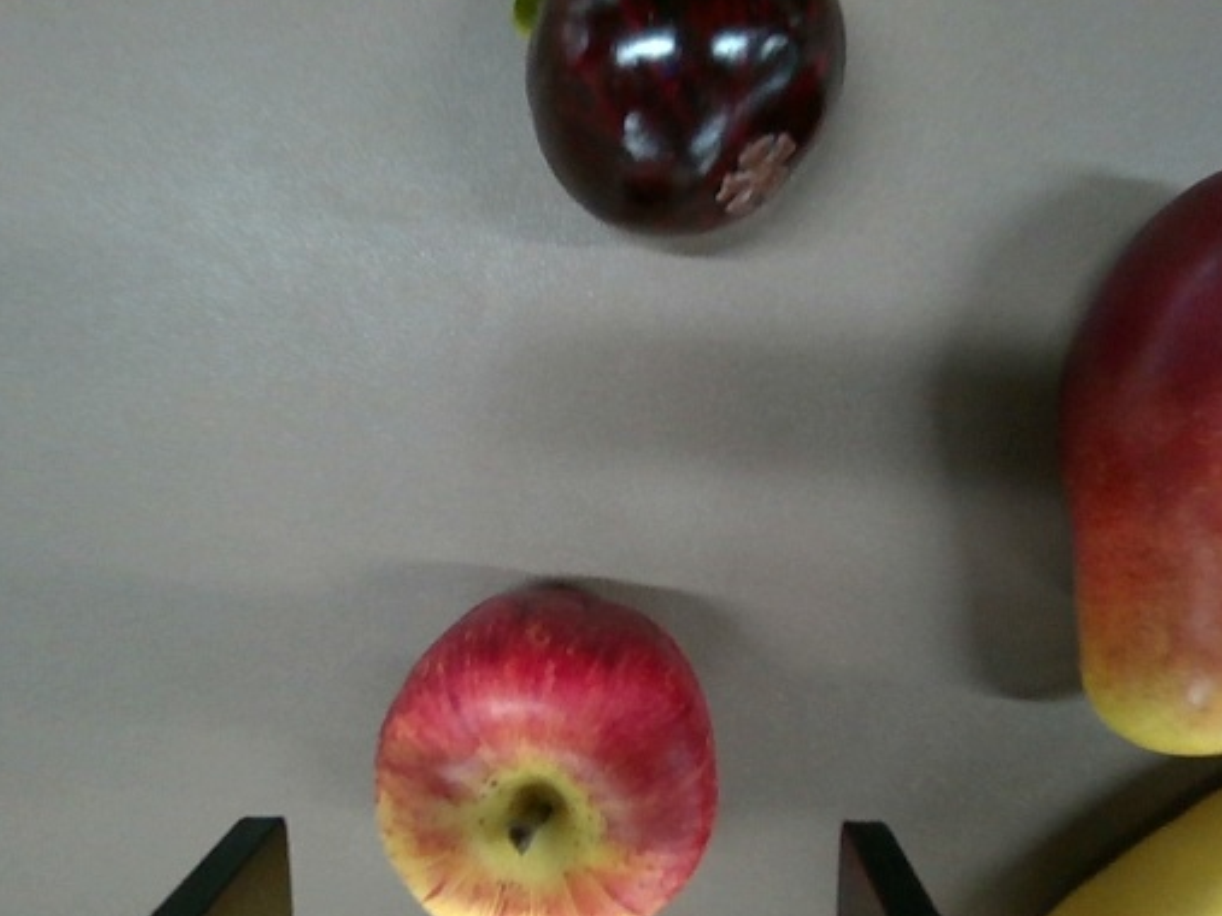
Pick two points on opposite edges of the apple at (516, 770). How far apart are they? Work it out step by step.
Physical size: about 6.6 cm
Edge pixels: (377, 770), (714, 770)
Apparent size = 714 - 377 = 337 px
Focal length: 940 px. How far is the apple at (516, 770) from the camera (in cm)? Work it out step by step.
Depth = focal length * physical size / apparent size = 940 * 6.6 / 337 = 18.4 cm
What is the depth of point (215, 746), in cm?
24.7
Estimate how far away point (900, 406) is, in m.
0.222
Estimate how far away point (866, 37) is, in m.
0.207
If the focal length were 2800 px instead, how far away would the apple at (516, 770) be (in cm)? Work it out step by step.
Depth = focal length * physical size / apparent size = 2800 * 6.6 / 337 = 54.8 cm
